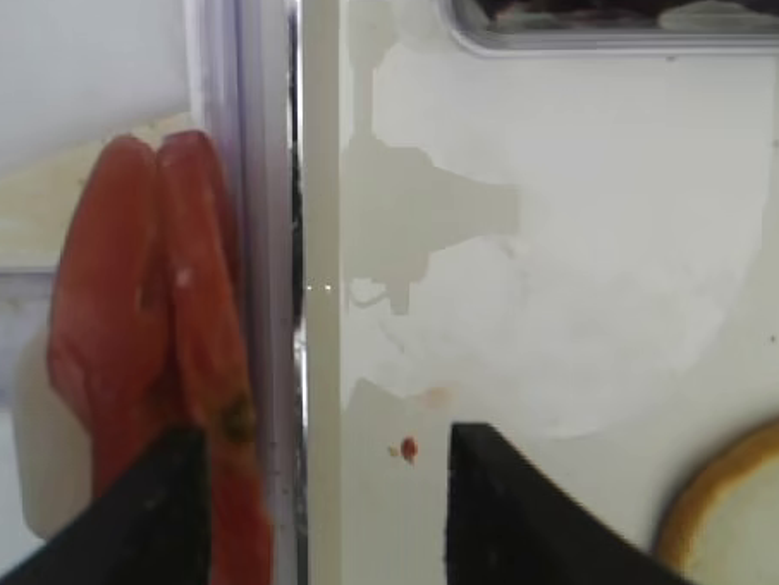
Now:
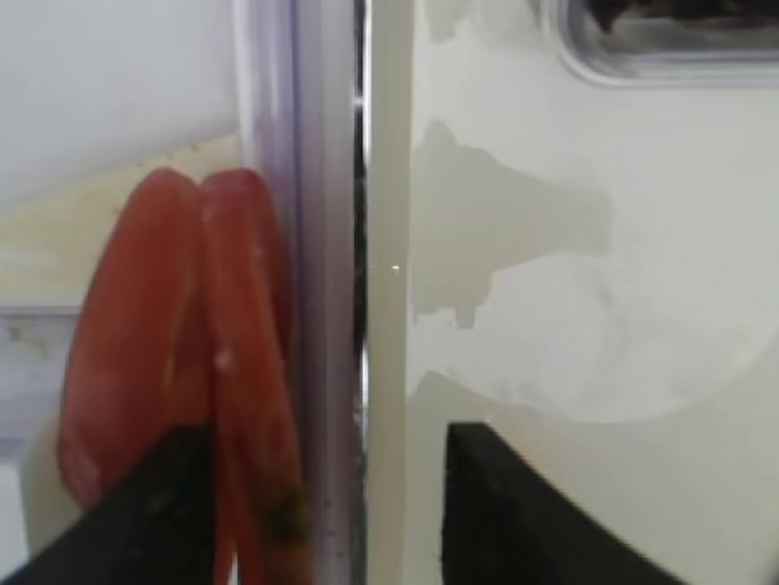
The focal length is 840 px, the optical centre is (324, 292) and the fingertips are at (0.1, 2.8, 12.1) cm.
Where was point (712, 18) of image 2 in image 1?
[580, 10]
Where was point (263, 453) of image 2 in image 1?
[217, 352]
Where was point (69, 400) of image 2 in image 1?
[56, 317]
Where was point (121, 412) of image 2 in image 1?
[99, 327]
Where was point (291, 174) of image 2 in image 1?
[237, 151]
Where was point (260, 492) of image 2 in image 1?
[213, 393]
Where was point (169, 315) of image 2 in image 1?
[137, 247]
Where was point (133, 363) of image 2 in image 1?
[108, 287]
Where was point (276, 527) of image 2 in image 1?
[226, 426]
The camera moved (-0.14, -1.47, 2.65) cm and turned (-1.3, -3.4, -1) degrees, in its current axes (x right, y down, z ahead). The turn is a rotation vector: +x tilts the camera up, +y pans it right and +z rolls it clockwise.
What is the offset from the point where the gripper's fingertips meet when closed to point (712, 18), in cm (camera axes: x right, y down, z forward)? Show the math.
In image 1: (580, 10)
Lens distortion: small
Without the rotation = (580, 10) rotated by (1.3, 3.4, 1) degrees = (643, -12)
Disparity in x = 643 - 712 = -69 px
Pixels from centre = 643 - 324 = 319 px
Depth = (focal length × move right - pixels from centre × move ahead) / disparity = (840 × (-0.14) - 319 × 2.65) / (-69) = (-117.6 - 845.35) / (-69) = -962.95 / (-69) = 14.0 cm
Right of the camera = (x - centre x) × depth / focal length = (712 - 324) × 14.0 / 840 = 6.5 cm
Down from the camera = (y - centre y) × depth / focal length = (18 - 292) × 14.0 / 840 = -4.6 cm
Offset = (right, down, depth) - fingertips = (6.5, -4.6, 14.0) - (0.1, 2.8, 12.1) = (6.4, -7.4, 1.9) cm
Between the fingers? no
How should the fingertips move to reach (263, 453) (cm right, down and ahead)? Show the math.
In image 1: (217, 352)
Lens distortion: small
Without the rotation = (217, 352) rotated by (1.3, 3.4, 1) degrees = (267, 331)
Disparity in y = 331 - 453 = -122 px
Pixels from centre = 331 - 292 = 39 px
Depth = (focal length × move down - pixels from centre × move ahead) / disparity = (840 × (-1.47) - 39 × 2.65) / (-122) = (-1234.8 - 103.35) / (-122) = -1338.15 / (-122) = 11.0 cm
Right of the camera = (x - centre x) × depth / focal length = (263 - 324) × 11.0 / 840 = -0.8 cm
Down from the camera = (y - centre y) × depth / focal length = (453 - 292) × 11.0 / 840 = 2.1 cm
Offset = (right, down, depth) - fingertips = (-0.8, 2.1, 11.0) - (0.1, 2.8, 12.1) = (-0.9, -0.7, -1.1) cm
Between the fingers? maybe
